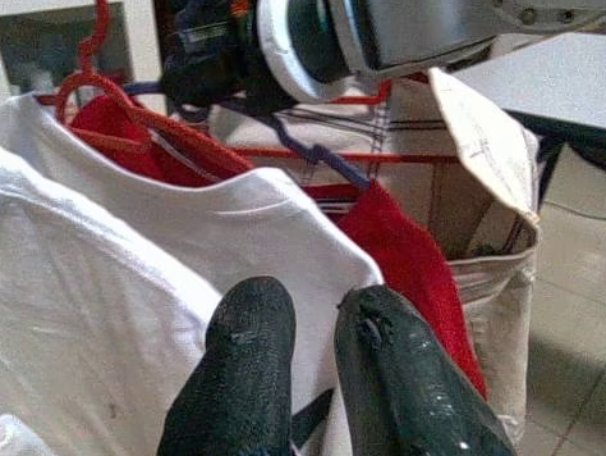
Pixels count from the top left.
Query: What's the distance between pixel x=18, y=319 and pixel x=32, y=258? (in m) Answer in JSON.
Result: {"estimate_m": 0.041}
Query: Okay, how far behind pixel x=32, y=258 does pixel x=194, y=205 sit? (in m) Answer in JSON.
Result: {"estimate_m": 0.043}
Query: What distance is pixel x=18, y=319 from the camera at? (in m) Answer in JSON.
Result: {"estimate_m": 0.253}
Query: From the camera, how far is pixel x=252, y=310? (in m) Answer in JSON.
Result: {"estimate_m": 0.080}
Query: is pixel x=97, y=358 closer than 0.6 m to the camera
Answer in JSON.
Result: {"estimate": true}
